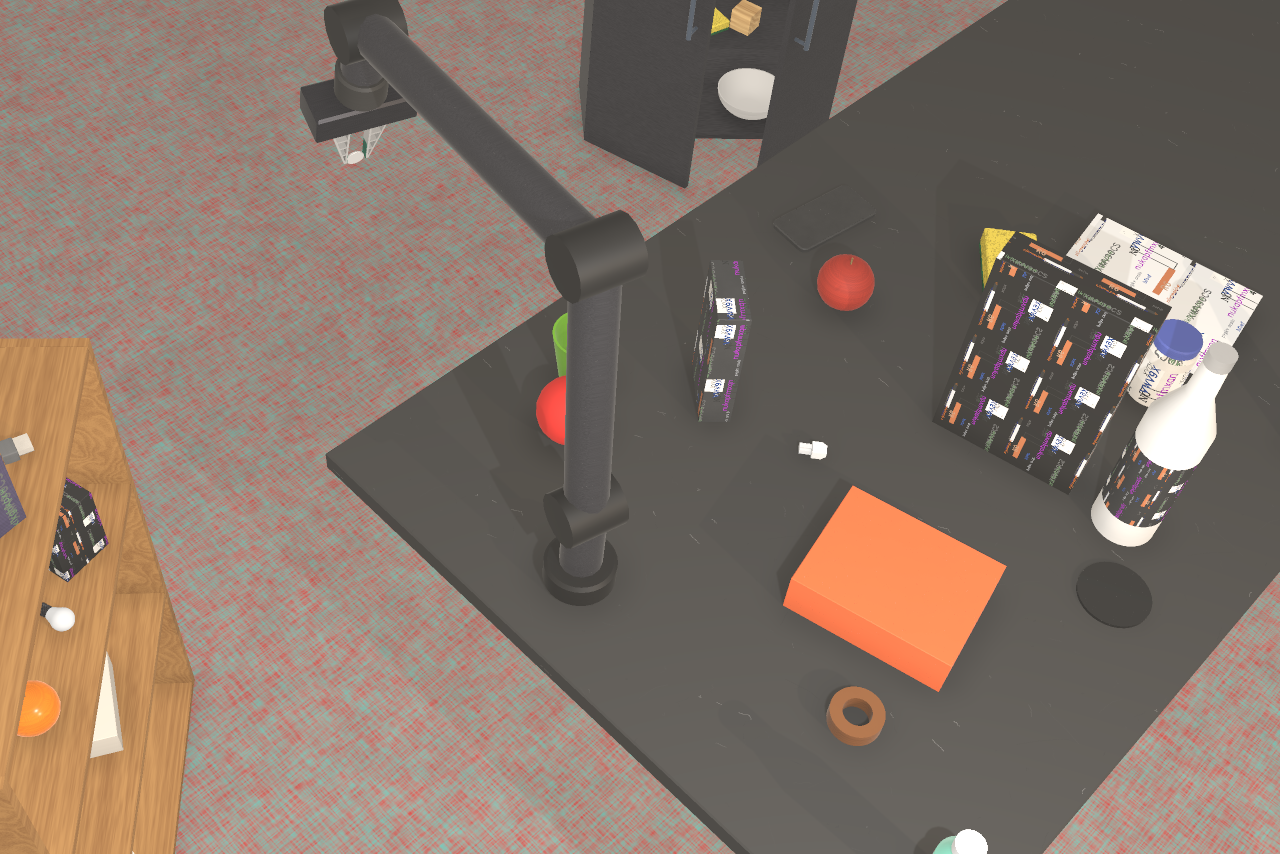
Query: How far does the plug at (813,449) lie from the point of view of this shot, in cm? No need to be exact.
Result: 175 cm, roughly.
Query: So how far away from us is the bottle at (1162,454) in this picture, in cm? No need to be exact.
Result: It's 159 cm away.
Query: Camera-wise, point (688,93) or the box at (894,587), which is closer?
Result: Should be the box at (894,587).
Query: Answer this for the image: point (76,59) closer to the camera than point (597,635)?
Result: No
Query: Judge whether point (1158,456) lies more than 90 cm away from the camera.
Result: Yes
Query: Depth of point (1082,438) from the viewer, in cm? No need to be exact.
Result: Roughly 168 cm.
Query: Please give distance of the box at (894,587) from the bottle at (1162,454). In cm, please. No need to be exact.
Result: It's about 32 cm.
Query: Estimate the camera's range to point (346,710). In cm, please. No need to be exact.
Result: It's roughly 249 cm from the lens.
